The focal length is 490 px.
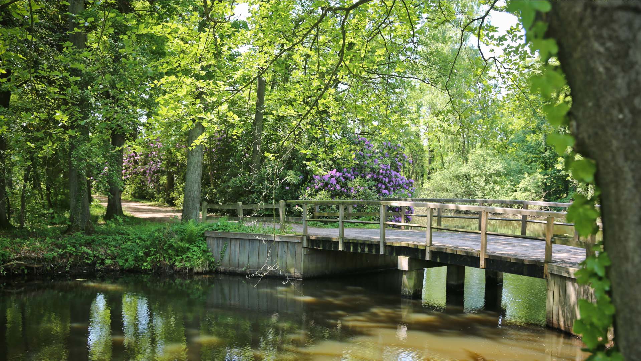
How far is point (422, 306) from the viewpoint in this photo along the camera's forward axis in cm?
986

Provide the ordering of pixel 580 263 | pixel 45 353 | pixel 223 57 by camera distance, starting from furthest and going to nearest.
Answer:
pixel 223 57 → pixel 45 353 → pixel 580 263

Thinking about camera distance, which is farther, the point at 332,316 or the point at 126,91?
the point at 126,91

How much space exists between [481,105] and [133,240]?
9.71 meters

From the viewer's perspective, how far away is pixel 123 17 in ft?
33.4

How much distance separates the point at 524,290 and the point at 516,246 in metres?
2.00

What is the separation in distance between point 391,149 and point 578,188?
27.5 ft

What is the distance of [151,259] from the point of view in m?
12.5

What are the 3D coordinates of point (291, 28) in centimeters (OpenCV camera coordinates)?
(-58, -309, 988)

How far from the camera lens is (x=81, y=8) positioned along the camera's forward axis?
12547mm

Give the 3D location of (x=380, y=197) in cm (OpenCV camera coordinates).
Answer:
(200, 58, 1628)

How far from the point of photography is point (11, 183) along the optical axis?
39.1 feet

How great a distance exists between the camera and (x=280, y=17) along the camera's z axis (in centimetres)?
924

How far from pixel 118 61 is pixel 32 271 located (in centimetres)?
604

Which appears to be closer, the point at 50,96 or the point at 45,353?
the point at 45,353

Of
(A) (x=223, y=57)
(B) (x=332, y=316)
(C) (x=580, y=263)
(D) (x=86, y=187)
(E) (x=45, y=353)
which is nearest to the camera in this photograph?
(C) (x=580, y=263)

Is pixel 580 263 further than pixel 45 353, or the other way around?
pixel 45 353

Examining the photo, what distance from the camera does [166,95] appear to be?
7.62 m

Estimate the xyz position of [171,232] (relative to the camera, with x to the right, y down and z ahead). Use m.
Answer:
(-3.91, 1.36, 12.70)

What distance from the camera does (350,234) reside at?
1256cm

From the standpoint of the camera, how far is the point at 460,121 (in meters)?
6.69

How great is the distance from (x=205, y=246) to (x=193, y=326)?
15.1 ft

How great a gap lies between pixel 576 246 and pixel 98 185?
11013 mm
